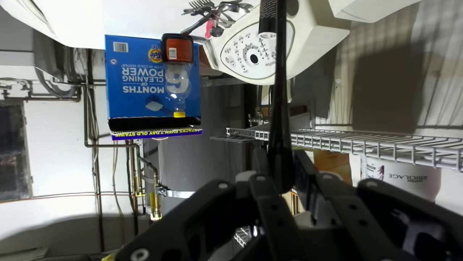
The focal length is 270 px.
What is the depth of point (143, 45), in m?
0.845
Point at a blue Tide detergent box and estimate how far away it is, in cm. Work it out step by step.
Location: (153, 86)
Opposite edges: (151, 39), (155, 137)
Size in the image = sqrt((155 - 151)^2 + (137 - 39)^2) = 98 px
Actual size: about 31.6 cm
Depth = focal length * actual size / size in the image = 270 * 31.6 / 98 = 87.1 cm
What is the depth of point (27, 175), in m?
2.074
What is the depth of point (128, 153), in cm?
226.8
